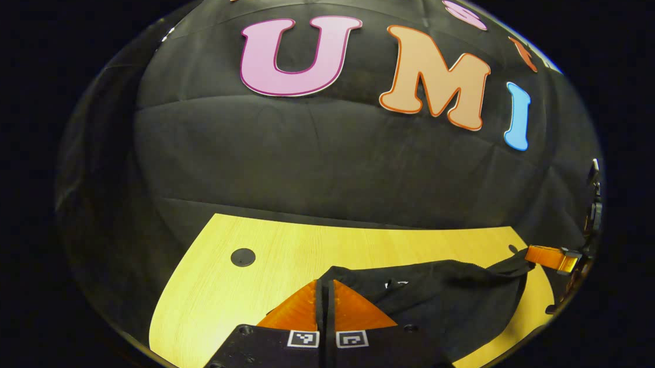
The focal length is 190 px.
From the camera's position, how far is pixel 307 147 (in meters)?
0.42

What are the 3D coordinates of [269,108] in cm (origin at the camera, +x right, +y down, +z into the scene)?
(-13.2, -19.9, 37.7)

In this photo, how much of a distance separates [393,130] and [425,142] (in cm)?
9.1

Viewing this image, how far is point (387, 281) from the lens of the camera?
10.81 inches

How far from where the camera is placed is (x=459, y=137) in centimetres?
38.0

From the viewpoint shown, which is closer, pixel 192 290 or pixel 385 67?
pixel 192 290

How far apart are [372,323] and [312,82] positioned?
1.471 feet

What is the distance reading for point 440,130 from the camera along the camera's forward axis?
15.05 inches

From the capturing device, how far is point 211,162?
428 millimetres

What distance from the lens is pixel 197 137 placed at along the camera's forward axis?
15.59 inches

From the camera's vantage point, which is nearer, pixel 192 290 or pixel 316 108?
pixel 192 290

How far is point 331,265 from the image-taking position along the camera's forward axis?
31.9 centimetres

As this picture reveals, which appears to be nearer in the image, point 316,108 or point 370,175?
point 316,108

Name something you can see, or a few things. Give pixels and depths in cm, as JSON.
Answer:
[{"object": "wooden table", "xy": [229, 286], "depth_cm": 24.0}, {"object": "small white tag", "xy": [403, 282], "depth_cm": 26.8}]

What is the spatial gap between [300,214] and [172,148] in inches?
18.03

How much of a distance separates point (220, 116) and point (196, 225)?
1.334ft

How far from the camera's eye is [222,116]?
378 mm

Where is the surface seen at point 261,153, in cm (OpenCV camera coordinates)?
(-16.1, -8.7, 42.5)
